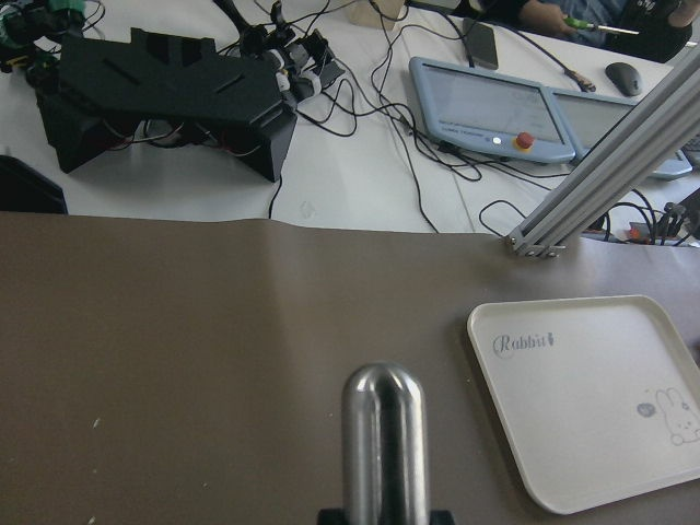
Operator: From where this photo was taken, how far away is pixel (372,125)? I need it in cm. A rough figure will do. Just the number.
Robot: 85
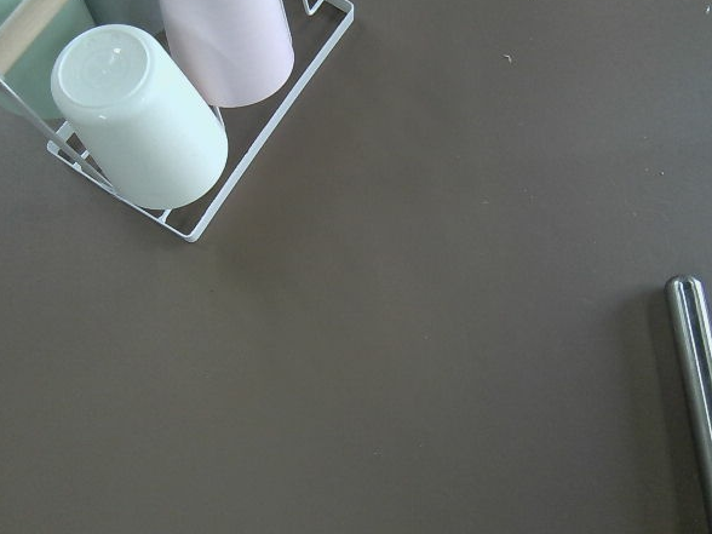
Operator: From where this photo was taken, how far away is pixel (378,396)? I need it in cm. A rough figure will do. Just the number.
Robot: 39
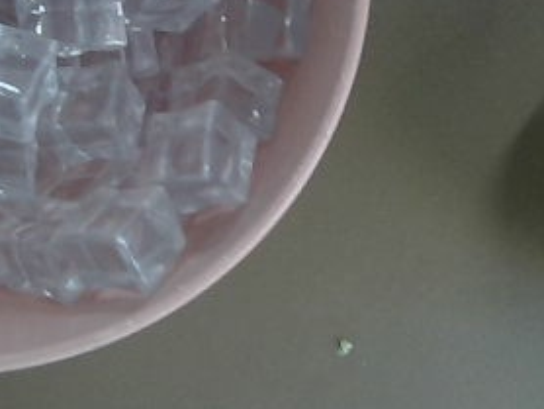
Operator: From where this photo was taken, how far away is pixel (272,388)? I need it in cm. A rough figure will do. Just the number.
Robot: 33
